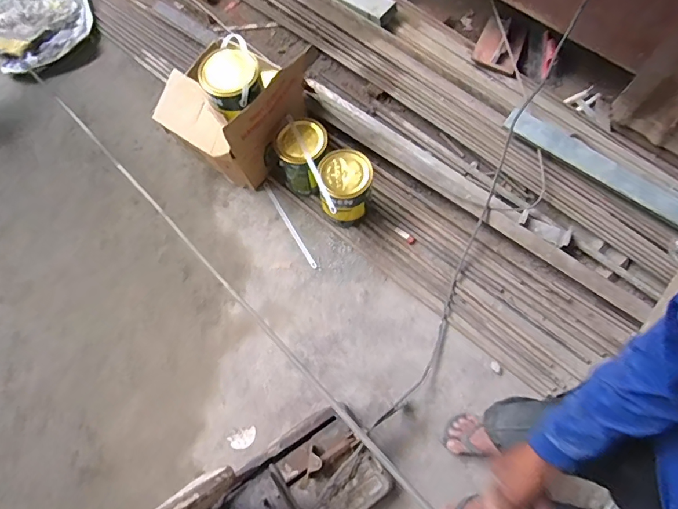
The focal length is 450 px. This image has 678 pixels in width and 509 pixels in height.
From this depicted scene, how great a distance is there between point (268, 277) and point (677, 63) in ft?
4.55

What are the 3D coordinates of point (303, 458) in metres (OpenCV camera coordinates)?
(-0.094, 0.544, 1.215)

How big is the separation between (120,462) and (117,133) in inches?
45.41

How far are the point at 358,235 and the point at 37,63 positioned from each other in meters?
1.49

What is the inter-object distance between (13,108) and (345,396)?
165.9 centimetres

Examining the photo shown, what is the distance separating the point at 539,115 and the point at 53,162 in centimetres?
173.3

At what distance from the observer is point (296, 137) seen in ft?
4.56

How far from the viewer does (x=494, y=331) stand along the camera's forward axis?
1.40 meters

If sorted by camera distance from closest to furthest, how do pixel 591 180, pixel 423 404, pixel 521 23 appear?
pixel 423 404 → pixel 591 180 → pixel 521 23

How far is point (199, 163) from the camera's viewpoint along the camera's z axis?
162.2cm

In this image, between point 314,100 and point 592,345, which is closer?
point 592,345

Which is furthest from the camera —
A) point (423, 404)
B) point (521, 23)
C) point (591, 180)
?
point (521, 23)

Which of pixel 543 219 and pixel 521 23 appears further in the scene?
pixel 521 23

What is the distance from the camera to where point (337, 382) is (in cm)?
136.4

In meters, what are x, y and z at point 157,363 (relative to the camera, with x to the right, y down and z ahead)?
(-0.548, 0.331, 1.377)

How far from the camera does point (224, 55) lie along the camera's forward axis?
4.083 feet

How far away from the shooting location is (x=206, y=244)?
1500 millimetres

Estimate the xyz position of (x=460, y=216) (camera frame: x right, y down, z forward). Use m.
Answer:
(0.405, -0.126, 1.510)

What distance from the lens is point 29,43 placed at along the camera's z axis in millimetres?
1850

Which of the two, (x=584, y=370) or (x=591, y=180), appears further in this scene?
(x=591, y=180)

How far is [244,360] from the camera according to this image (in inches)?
53.77

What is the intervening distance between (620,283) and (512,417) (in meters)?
0.89

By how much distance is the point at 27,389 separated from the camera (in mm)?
1355
